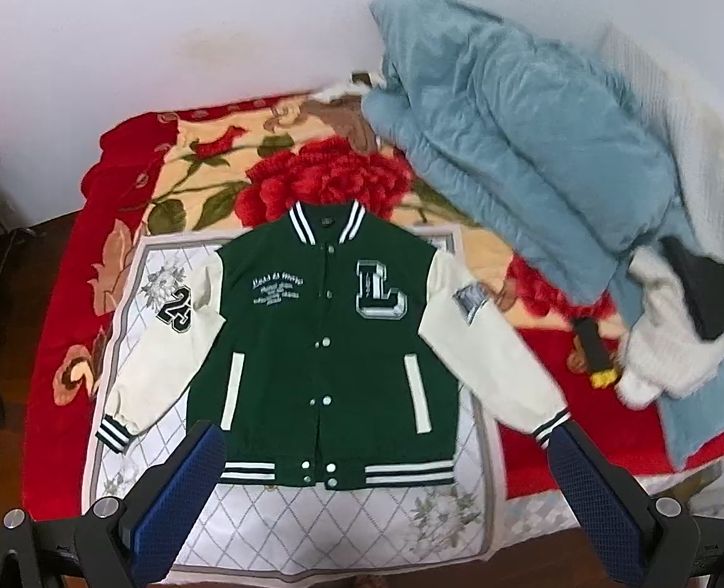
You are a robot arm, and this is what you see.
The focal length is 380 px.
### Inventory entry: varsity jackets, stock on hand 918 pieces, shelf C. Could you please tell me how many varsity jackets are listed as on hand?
918 pieces

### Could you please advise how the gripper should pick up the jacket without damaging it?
Grip the fabric gently at the edges, keeping clear of the snaps and sewn patches.

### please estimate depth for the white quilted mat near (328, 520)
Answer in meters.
About 0.54 metres

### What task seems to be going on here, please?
Folding a jacket

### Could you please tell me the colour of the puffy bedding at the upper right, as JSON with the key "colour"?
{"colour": "light blue"}

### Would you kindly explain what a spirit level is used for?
A spirit level is used to check whether a surface is perfectly horizontal or vertical.

